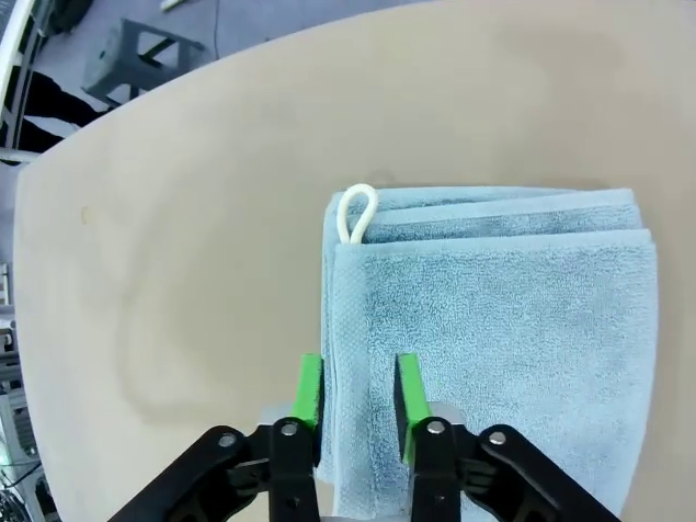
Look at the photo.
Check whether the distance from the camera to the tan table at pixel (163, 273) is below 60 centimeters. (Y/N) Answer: Y
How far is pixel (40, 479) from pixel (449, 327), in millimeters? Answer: 1826
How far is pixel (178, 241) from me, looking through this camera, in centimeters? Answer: 28.6
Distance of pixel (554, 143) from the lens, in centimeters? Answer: 18.1
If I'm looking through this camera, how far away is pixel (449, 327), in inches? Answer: 7.7
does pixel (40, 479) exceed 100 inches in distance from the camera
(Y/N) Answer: N
